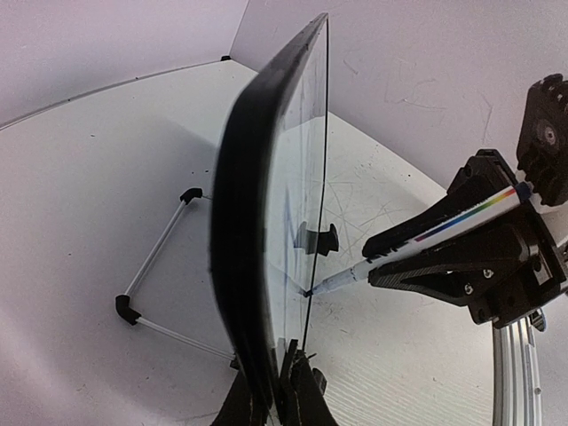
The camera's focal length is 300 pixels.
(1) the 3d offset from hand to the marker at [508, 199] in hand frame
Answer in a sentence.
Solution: Your fingertips get to the marker at [508, 199] if you move the hand 4.4 in to the right, 1.6 in up and 1.8 in forward.
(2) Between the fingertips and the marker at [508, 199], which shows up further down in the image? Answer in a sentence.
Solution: The fingertips are further down in the image.
